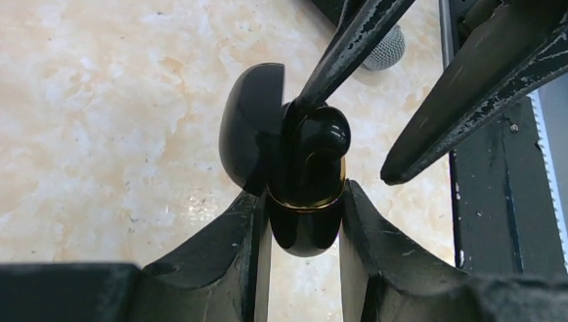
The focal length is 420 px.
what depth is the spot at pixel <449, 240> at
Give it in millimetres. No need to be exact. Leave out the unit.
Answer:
373
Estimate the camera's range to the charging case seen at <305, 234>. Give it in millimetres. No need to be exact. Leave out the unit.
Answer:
119
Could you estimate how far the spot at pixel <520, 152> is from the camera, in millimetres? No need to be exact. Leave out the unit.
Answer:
441
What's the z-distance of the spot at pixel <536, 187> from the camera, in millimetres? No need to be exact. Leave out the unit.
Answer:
426
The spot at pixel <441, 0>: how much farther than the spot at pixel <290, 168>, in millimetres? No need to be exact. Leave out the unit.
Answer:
410
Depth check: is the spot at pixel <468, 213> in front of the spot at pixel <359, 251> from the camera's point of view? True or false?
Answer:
false
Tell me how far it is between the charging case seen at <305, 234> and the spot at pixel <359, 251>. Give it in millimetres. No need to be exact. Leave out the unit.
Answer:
34
